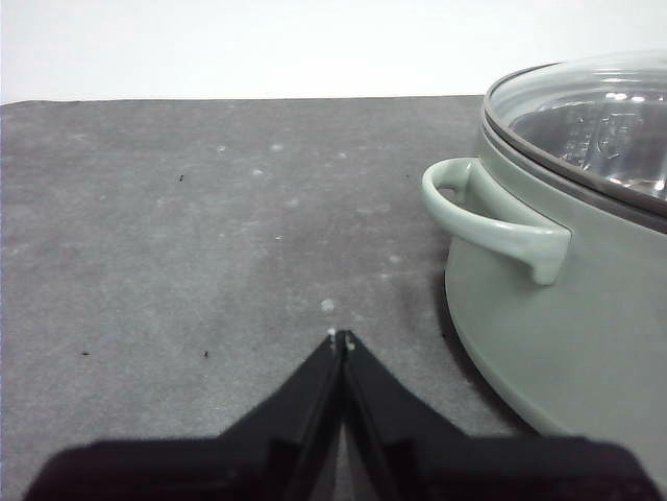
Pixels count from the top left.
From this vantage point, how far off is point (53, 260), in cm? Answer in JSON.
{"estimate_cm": 36.9}

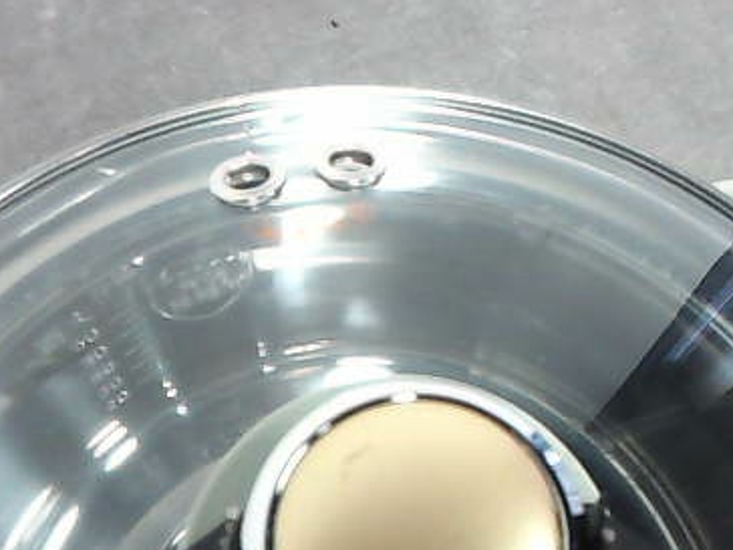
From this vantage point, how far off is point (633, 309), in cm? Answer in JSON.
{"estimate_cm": 20.1}

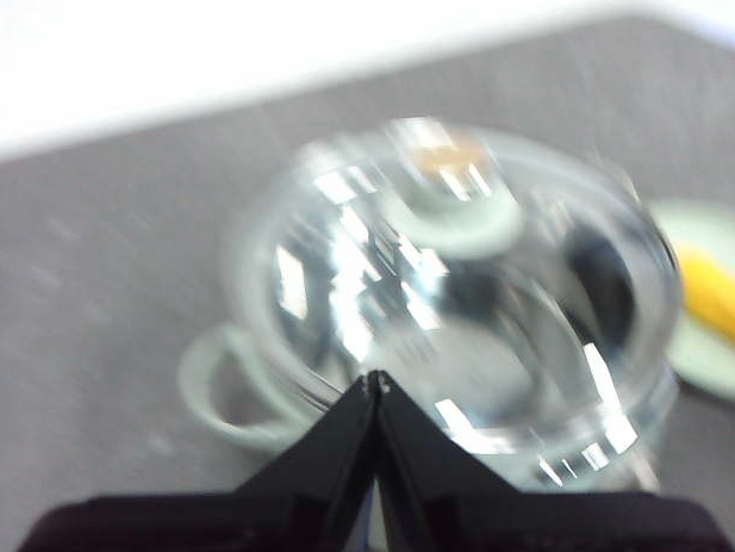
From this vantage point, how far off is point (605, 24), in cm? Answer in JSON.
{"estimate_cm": 93.2}

